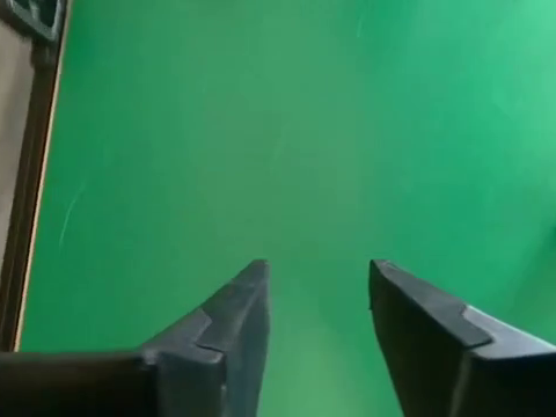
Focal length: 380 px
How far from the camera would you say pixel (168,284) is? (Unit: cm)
29.3 cm.
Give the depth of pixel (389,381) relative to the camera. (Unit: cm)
25.8 cm.
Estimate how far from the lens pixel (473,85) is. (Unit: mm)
286 mm.
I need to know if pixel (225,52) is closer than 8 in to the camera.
No.
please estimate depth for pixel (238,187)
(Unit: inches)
11.7 in.
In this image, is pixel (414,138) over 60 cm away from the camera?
No.
